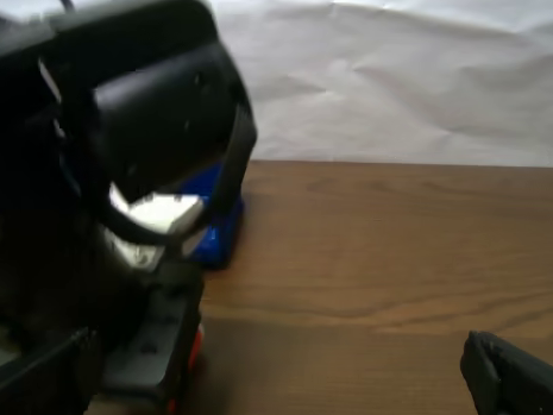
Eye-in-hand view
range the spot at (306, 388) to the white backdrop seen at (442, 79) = 45.9 centimeters
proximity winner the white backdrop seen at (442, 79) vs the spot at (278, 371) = the spot at (278, 371)
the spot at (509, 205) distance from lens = 46.8 centimeters
